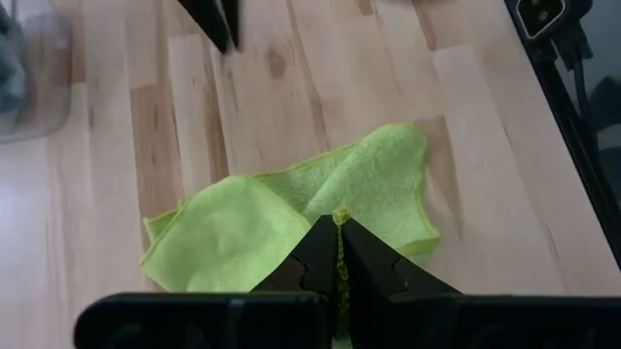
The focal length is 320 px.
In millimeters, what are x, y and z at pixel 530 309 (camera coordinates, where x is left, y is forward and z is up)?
(-25, 35, -15)

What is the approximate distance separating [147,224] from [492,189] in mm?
317

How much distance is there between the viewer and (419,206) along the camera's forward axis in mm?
281

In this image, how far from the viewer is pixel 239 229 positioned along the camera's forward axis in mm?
272

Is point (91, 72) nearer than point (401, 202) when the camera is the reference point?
No

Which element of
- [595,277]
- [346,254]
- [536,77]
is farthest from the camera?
[536,77]

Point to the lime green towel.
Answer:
(290, 218)

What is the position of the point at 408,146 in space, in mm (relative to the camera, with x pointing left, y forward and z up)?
(-90, 292, 28)

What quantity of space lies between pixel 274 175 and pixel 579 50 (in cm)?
31.5

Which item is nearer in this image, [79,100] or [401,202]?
[401,202]

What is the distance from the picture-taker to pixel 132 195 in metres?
0.29

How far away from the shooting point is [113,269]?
27.9 centimetres

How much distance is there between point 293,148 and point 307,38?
0.12 meters

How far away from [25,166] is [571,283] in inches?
20.24

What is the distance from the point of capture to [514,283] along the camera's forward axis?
0.27 metres

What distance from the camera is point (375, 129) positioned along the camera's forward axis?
11.97 inches

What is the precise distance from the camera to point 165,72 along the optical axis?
1.061ft

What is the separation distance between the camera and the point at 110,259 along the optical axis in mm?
282
